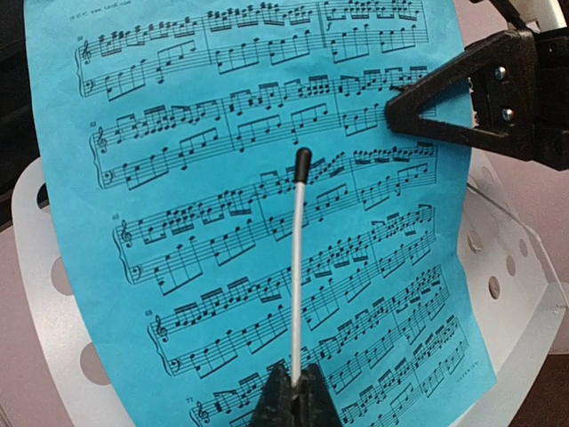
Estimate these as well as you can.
1. Camera distance of the surface at (488, 414)?
About 140 mm.
2. Is the surface at (415, 139) nearer than 270 mm to the camera or not? Answer yes or no.
Yes.
3. Check the photo: how much farther is the surface at (338, 330) than the surface at (142, 165)?
About 29 mm.
4. Taking depth into account, what's the distance between the surface at (142, 165) and the surface at (265, 145)?
About 55 mm.
5. Estimate how far the surface at (203, 91) lies from the surface at (488, 414) in the physical scene.
About 251 mm.
6. how far away is the surface at (203, 91) from the camera in this shot
About 121 mm.
7. Guess how far the surface at (265, 145) is from the lens.
About 129 mm.
